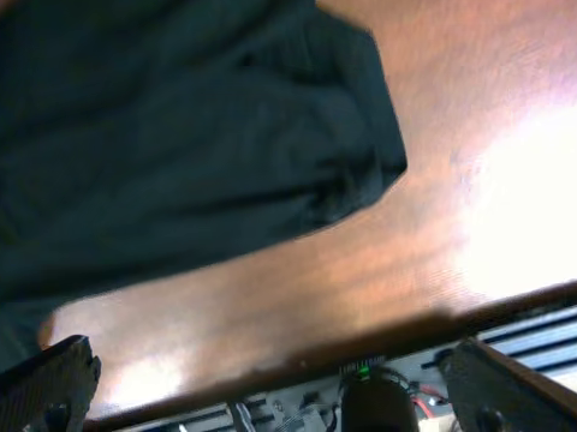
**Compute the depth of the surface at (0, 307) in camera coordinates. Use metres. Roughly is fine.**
0.40 metres

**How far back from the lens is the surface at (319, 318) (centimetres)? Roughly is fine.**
37 centimetres

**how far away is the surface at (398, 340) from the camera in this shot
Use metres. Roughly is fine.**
0.37 metres

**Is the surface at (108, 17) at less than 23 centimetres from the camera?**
nope

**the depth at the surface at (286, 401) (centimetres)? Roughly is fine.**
37 centimetres

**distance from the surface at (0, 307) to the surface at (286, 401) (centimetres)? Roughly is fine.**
31 centimetres

